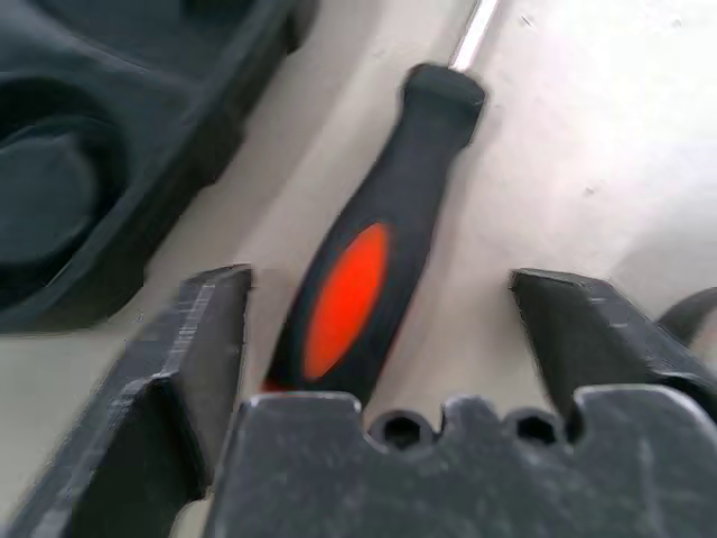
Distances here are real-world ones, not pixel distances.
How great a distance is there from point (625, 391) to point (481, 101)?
7.2cm

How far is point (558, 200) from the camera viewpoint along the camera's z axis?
11.1 cm

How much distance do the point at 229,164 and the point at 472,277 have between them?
0.067 metres

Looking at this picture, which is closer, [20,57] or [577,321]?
[577,321]

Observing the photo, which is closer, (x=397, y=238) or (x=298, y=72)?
(x=397, y=238)

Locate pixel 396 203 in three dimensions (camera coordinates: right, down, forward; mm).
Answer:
(9, -13, 95)

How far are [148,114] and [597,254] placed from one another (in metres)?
0.111

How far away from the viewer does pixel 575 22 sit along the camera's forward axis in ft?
0.394

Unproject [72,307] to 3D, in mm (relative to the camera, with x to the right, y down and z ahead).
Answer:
(-56, 8, 87)

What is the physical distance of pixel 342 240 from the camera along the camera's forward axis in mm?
94

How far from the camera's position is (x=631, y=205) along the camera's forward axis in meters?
0.110

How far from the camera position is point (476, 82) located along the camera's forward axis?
0.341 feet

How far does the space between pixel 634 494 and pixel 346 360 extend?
53 millimetres

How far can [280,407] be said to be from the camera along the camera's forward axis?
0.054 m

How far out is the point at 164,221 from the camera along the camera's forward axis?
95 mm

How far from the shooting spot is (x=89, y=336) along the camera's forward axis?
0.104 meters

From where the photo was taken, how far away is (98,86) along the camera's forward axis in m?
0.104

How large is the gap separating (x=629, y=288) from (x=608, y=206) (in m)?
0.021

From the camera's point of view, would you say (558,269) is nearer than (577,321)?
No

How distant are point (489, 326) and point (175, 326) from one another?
70 millimetres

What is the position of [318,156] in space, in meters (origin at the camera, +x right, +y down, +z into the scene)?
(-0.009, -0.028, 0.114)
